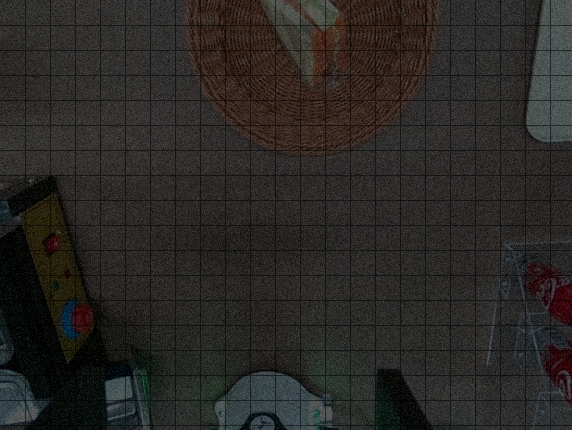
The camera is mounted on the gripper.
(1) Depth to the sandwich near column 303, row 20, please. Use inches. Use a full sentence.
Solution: From the lens, the sandwich near column 303, row 20 is about 18.6 inches away.
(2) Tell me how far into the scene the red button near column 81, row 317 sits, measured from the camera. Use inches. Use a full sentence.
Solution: Looking through the camera, the red button near column 81, row 317 is about 26.5 inches away.
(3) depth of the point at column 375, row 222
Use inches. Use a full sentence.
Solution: Along the camera's viewing axis, the point at column 375, row 222 is 26.6 inches out.
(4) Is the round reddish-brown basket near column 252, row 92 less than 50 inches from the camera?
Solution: yes
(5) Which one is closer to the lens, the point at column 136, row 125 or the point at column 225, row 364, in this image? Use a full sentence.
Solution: Between the point at column 136, row 125 and the point at column 225, row 364, the one more in the foreground is the point at column 136, row 125.
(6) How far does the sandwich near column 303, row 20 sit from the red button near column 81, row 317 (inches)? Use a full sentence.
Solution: The red button near column 81, row 317 and the sandwich near column 303, row 20 are 20.3 inches apart.
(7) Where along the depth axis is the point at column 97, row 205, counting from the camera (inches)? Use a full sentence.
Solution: From the viewpoint of this photo, the point at column 97, row 205 is 26.8 inches away.
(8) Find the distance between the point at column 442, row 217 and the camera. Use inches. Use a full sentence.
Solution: The point at column 442, row 217 is at a depth of 26.4 inches.
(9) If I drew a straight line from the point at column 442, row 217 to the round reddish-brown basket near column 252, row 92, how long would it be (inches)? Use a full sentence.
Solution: The point at column 442, row 217 and the round reddish-brown basket near column 252, row 92 sit about 12.7 inches from each other.
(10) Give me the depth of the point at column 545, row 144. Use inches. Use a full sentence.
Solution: The estimated depth of the point at column 545, row 144 from the camera is 24.8 inches.
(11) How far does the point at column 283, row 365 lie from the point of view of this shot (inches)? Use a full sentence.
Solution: The camera's distance to the point at column 283, row 365 comes out to 30.3 inches.
